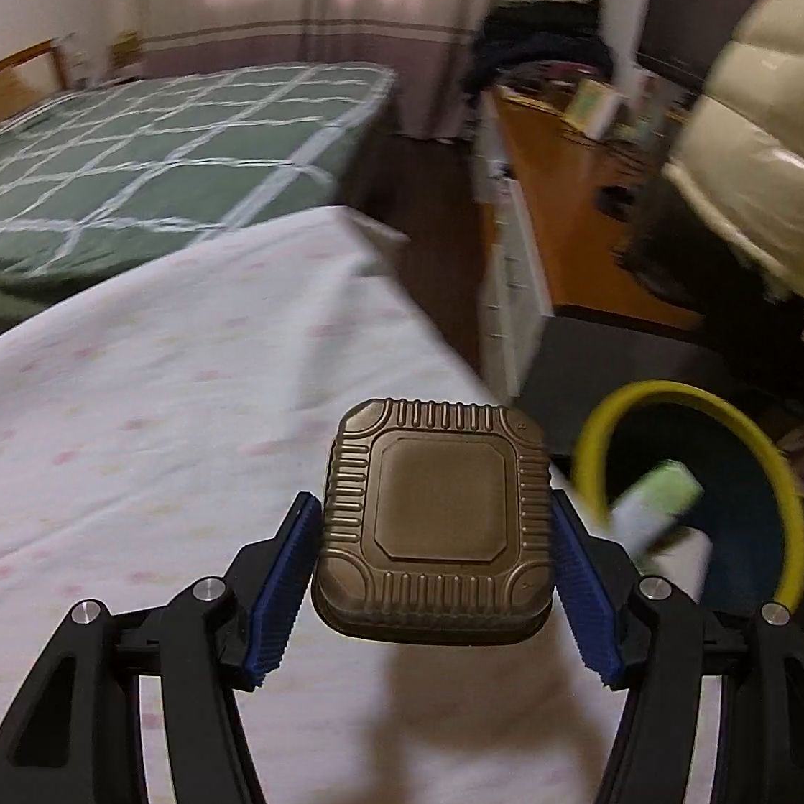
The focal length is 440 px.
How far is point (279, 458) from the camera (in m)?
0.205
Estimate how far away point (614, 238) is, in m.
0.771
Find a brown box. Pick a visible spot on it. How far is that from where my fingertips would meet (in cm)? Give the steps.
Where the fingertips would meet: at (423, 509), depth: about 13.1 cm
Brown box: at (435, 551), depth: about 8.9 cm
Forward = object depth - fingertip depth = 8.9 - 13.1 = -4.2 cm
Right of the fingertips: about 0.2 cm
Down from the fingertips: about -0.2 cm
Distance = sqrt(forward^2 + right^2 + down^2) = sqrt((-4.2)^2 + 0.2^2 + (-0.2)^2) = 4.2 cm
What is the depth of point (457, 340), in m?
1.437
